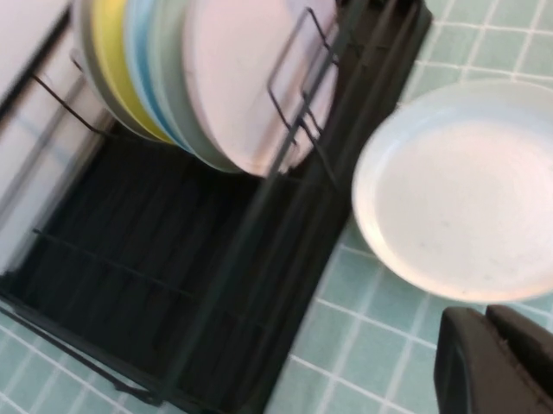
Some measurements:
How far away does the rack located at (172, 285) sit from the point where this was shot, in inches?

~18.8 in.

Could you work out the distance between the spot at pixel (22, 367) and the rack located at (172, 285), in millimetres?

~168 mm.

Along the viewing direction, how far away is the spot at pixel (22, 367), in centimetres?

~50.1 cm.

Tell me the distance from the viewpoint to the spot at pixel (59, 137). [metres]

~0.557 m.

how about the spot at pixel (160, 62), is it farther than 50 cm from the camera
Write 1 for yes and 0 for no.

0

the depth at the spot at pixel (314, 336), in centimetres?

~41.3 cm.

